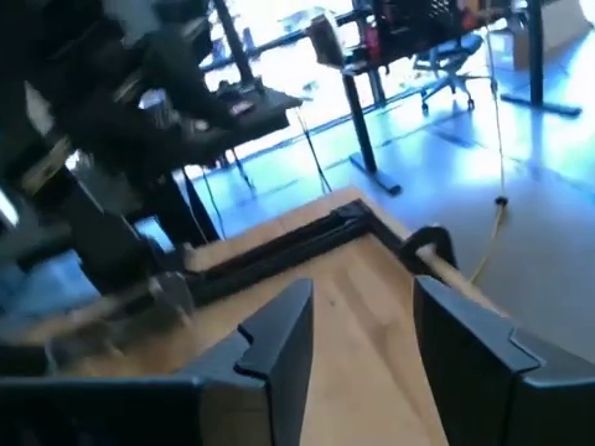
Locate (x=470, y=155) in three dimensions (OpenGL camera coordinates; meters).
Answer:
(1.200, 0.468, -2.690)

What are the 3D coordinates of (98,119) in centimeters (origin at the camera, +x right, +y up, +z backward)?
(-11.7, 6.1, -24.7)

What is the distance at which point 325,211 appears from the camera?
754 mm

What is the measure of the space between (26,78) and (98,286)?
351mm

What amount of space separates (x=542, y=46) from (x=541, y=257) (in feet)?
6.68

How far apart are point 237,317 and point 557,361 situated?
21.45 inches

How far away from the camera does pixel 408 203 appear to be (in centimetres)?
242.8

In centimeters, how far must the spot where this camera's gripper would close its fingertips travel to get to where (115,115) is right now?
21.0

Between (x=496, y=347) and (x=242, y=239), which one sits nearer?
(x=496, y=347)

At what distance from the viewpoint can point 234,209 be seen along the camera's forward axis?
3049mm

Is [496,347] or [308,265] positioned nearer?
[496,347]

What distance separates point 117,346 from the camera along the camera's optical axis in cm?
60.0

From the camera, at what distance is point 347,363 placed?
0.44 metres

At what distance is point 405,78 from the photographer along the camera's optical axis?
3941mm

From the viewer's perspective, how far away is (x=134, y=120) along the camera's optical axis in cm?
25.5

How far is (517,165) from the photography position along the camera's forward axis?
2.39 metres

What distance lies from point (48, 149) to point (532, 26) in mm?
3433

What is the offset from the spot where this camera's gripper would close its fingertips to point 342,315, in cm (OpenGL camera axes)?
(3.9, -9.9, -40.3)

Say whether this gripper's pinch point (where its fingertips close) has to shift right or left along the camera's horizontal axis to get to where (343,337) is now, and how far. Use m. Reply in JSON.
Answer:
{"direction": "right", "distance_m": 0.037}

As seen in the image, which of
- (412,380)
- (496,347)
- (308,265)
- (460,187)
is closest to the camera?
(496,347)

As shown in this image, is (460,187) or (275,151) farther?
(275,151)

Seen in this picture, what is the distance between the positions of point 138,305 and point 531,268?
163.5 centimetres

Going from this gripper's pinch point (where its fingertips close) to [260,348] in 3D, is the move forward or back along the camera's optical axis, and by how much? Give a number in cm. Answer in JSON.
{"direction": "back", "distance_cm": 4.2}

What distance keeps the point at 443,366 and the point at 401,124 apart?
373.3cm

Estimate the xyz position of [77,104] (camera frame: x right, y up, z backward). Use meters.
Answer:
(-0.133, 0.072, -0.253)

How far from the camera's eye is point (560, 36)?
3683 mm

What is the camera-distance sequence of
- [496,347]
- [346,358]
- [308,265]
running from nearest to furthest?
[496,347]
[346,358]
[308,265]
